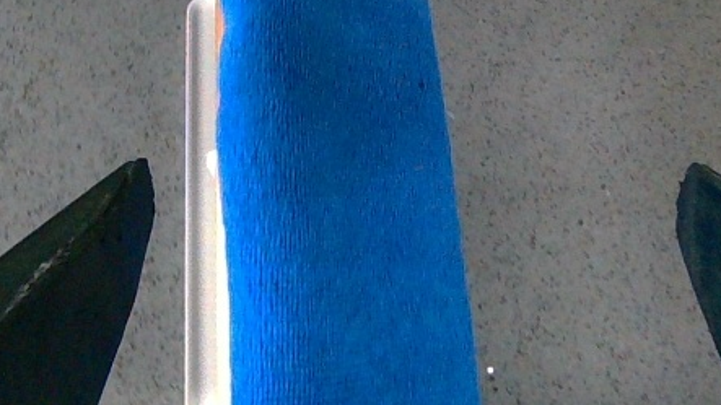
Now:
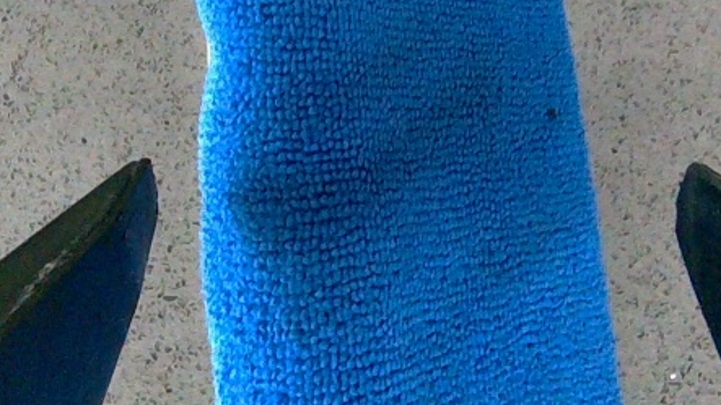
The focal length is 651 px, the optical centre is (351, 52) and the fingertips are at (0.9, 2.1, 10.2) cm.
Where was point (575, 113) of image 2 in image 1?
[437, 92]
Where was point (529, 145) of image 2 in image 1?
[407, 100]
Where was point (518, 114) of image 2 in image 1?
[401, 80]
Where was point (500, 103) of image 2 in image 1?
[392, 66]
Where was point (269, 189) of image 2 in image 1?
[261, 85]
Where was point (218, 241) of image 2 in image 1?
[230, 115]
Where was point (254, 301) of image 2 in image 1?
[250, 147]
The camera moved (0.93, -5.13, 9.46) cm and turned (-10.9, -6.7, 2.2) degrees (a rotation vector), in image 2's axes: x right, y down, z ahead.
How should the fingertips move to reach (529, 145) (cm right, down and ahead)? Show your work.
In image 1: (407, 100)
Lens distortion: small
With the camera's turn undone = (407, 100) rotated by (10.9, 6.7, -2.2) degrees = (485, -28)
Disparity in y = -28 - 145 = -173 px
Pixels from centre = -28 - 52 = -80 px
Depth = (focal length * move down - pixels from centre * move ahead) / disparity = (651 * (-5.13) - (-80) * 9.46) / (-173) = (-3339.63 - (-756.8)) / (-173) = -2582.83 / (-173) = 14.9 cm
Right of the camera = (x - centre x) * depth / focal length = (529 - 351) * 14.9 / 651 = 4.1 cm
Down from the camera = (y - centre y) * depth / focal length = (145 - 52) * 14.9 / 651 = 2.1 cm
Offset = (right, down, depth) - fingertips = (4.1, 2.1, 14.9) - (0.9, 2.1, 10.2) = (3.2, 0.0, 4.7) cm
Would closing now pinch that exact spot? no
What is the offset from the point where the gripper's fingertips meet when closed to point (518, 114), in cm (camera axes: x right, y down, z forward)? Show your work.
In image 1: (401, 80)
Lens distortion: small
With the camera's turn undone = (401, 80) rotated by (10.9, 6.7, -2.2) degrees = (478, -49)
Disparity in y = -49 - 114 = -163 px
Pixels from centre = -49 - 52 = -101 px
Depth = (focal length * move down - pixels from centre * move ahead) / disparity = (651 * (-5.13) - (-101) * 9.46) / (-163) = (-3339.63 - (-955.46)) / (-163) = -2384.17 / (-163) = 14.6 cm
Right of the camera = (x - centre x) * depth / focal length = (518 - 351) * 14.6 / 651 = 3.7 cm
Down from the camera = (y - centre y) * depth / focal length = (114 - 52) * 14.6 / 651 = 1.4 cm
Offset = (right, down, depth) - fingertips = (3.7, 1.4, 14.6) - (0.9, 2.1, 10.2) = (2.8, -0.7, 4.4) cm
Would closing now pinch that exact spot? no
